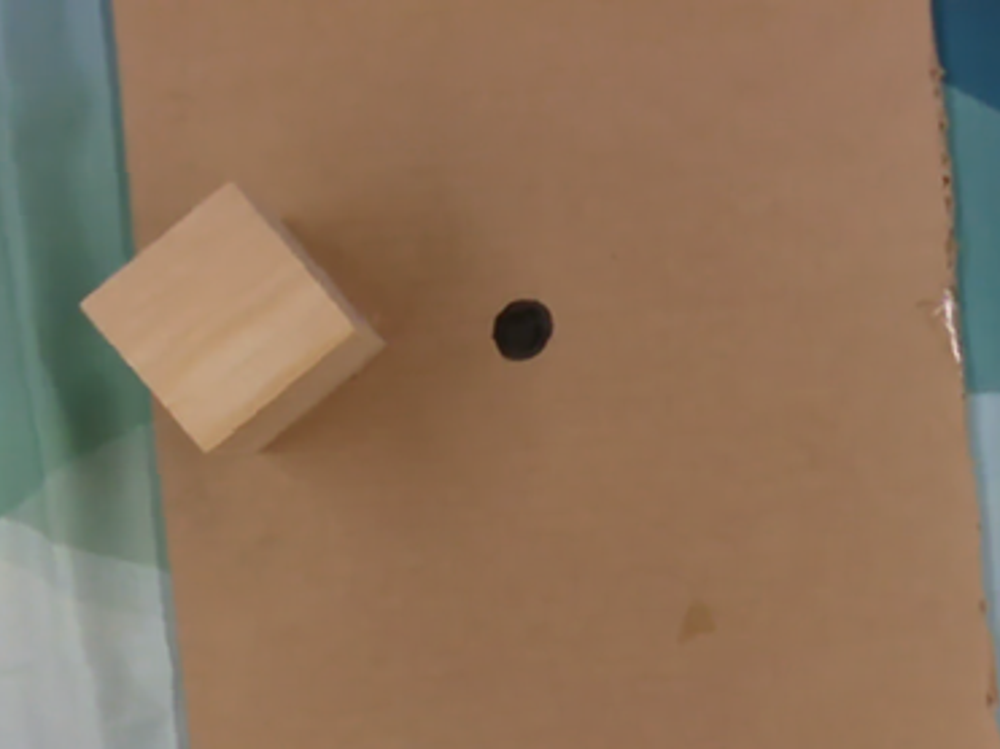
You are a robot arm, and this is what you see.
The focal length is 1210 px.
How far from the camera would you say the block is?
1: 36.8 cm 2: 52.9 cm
1
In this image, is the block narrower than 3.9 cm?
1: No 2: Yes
1
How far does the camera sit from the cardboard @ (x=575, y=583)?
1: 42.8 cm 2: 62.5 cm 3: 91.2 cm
1
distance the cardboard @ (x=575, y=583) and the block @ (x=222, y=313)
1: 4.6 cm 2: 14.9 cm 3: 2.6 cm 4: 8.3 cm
2
